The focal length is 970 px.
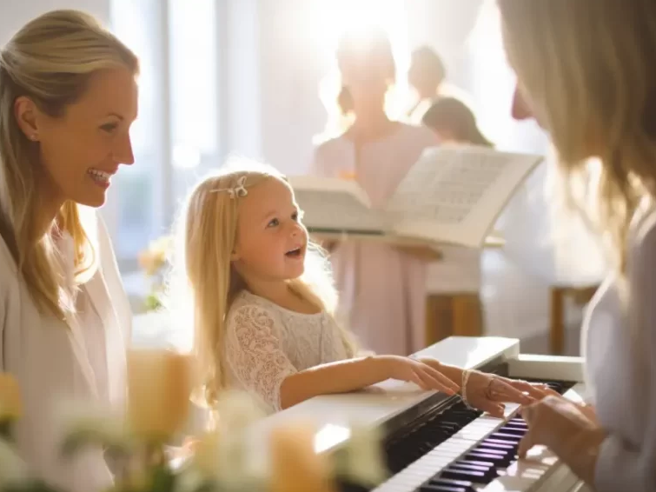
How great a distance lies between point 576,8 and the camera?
3.64ft

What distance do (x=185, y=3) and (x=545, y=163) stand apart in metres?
2.37

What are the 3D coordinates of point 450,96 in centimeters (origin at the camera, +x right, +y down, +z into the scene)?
(51, -63, 408)

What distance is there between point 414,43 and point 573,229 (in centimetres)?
482

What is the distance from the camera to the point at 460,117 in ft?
12.8

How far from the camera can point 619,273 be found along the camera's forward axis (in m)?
1.09

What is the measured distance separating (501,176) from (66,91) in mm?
1570

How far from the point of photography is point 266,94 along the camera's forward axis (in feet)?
17.1

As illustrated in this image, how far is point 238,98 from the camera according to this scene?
5.29 m

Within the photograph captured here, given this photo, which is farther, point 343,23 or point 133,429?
point 343,23

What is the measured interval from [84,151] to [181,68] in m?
3.51

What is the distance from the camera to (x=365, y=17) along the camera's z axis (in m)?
5.58

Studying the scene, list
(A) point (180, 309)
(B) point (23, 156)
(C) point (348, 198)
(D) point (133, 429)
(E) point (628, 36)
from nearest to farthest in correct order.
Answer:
1. (D) point (133, 429)
2. (E) point (628, 36)
3. (B) point (23, 156)
4. (A) point (180, 309)
5. (C) point (348, 198)

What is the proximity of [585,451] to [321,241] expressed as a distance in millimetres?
1987

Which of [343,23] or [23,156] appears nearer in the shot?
[23,156]

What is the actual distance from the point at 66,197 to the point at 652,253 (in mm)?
1045

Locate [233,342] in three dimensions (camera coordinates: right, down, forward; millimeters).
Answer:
(-193, 196, 1968)

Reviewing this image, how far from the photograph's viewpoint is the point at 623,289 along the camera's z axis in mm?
1078

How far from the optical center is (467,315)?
396 centimetres

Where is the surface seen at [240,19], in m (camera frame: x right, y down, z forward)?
(-0.47, -1.22, 5.21)

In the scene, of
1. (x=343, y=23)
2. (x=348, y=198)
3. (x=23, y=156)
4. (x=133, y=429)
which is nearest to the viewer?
(x=133, y=429)

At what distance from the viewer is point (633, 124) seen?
3.57 feet

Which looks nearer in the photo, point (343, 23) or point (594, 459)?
point (594, 459)
